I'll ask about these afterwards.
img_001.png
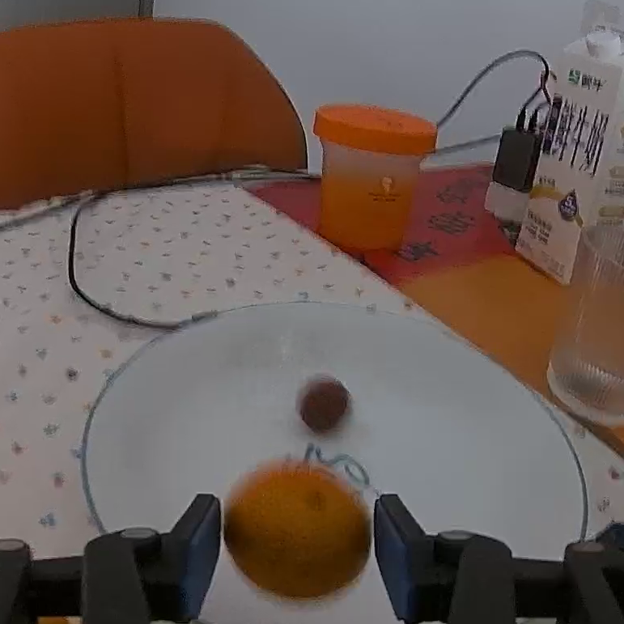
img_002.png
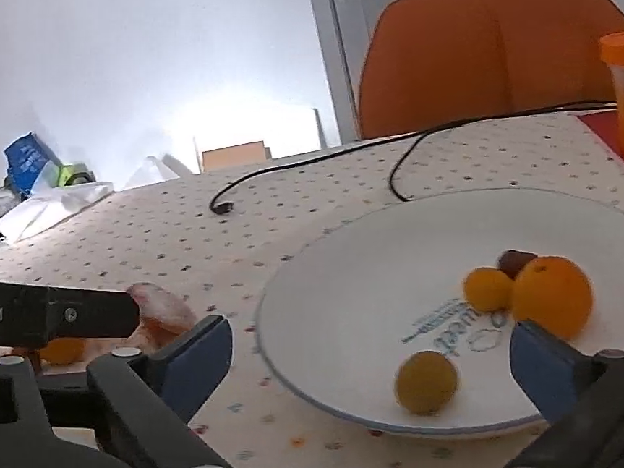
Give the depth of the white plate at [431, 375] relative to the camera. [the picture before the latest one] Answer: I'd say 30.2 centimeters.
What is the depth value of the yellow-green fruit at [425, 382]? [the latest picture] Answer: I'd estimate 20.9 centimeters.
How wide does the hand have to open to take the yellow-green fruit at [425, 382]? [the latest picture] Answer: 2.8 centimeters or so.
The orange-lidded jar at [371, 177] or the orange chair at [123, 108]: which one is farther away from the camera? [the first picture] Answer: I'd go with the orange chair.
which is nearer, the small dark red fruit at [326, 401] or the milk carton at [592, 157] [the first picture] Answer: That's the small dark red fruit.
